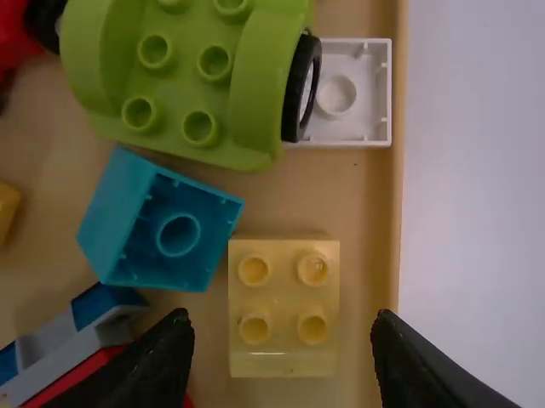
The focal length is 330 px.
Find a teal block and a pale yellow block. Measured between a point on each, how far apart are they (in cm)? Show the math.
Teal block: pixel (117, 222), depth ≈ 8.6 cm
Pale yellow block: pixel (284, 293), depth ≈ 9.6 cm
Gap across the image ≈ 4.8 cm
Depth gap = 9.6 − 8.6 = 1.0 cm
Straight-line distance = √(gap across the image² + depth gap²) = √(4.8² + 1.0²) = 4.9 cm
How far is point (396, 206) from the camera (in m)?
0.108
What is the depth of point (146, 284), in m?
0.089
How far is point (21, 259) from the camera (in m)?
0.113
